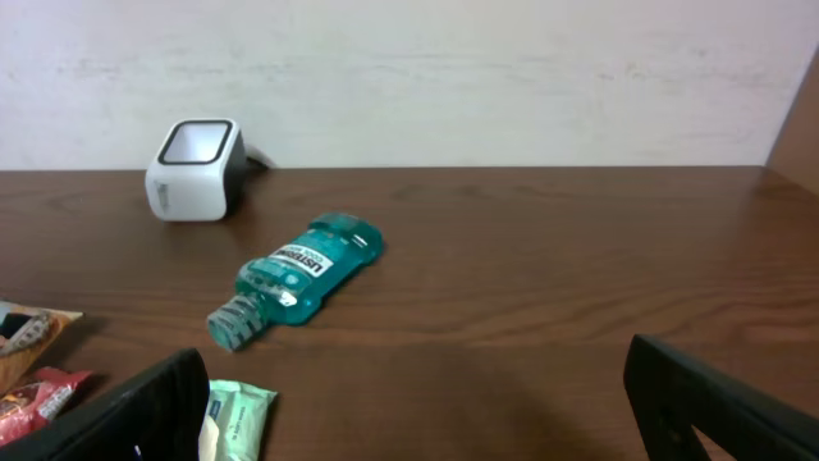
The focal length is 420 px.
Question: Suppose a robot drags the blue bottle at (286, 281) a little to the left. Relative to the image, is that away from the centre or toward the centre?
Answer: away from the centre

Question: Panning which way, right or left, would be sensible if you want the snack bag at (32, 325) centred in the shot?
Answer: left

